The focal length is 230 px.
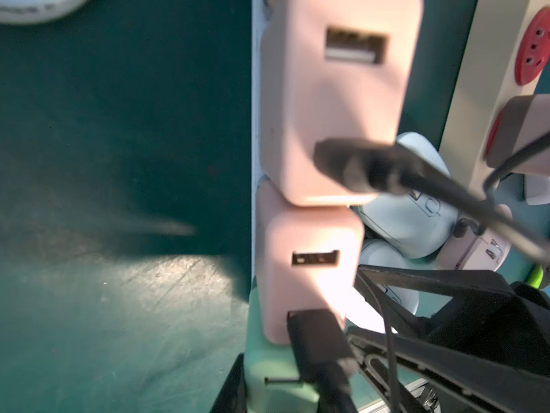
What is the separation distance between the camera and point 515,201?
28.1cm

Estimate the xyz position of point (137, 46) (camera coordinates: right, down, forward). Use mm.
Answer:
(-48, -53, 87)

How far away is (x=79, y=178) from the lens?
0.297ft

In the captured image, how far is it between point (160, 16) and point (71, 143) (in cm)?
5.3

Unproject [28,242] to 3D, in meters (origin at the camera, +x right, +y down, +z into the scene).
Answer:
(-0.094, 0.013, 0.089)

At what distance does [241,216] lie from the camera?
0.409 ft

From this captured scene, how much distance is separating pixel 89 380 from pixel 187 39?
6.23 inches

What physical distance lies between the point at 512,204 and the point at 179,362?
39.4 centimetres

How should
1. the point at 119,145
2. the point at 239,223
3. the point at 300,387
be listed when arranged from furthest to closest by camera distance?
the point at 239,223, the point at 119,145, the point at 300,387

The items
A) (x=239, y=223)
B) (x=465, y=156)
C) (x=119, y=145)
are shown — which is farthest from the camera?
(x=465, y=156)

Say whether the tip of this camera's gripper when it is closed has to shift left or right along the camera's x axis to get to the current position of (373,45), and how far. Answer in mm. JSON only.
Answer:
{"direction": "right", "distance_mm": 17}

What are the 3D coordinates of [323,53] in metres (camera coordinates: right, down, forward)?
(0.010, -0.028, 0.047)

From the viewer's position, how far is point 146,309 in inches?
4.63

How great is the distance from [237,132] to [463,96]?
15.8cm

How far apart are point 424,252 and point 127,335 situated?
18.5 centimetres

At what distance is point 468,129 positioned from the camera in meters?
0.159

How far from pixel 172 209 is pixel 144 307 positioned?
51 mm

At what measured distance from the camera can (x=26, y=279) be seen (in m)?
0.092

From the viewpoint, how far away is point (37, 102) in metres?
0.080

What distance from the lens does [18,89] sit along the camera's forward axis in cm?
7.8

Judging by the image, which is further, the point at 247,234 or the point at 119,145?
the point at 247,234

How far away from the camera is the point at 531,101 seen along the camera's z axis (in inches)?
5.29

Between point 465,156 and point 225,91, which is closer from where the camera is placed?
point 225,91

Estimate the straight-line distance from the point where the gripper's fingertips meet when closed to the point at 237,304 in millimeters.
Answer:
57

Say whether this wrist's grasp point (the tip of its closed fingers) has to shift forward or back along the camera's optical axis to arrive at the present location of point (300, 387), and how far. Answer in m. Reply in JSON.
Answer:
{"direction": "back", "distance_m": 0.025}

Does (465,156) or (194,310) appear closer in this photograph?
(194,310)

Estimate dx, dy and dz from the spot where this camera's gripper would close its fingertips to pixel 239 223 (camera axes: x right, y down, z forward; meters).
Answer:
(-0.022, -0.048, 0.034)
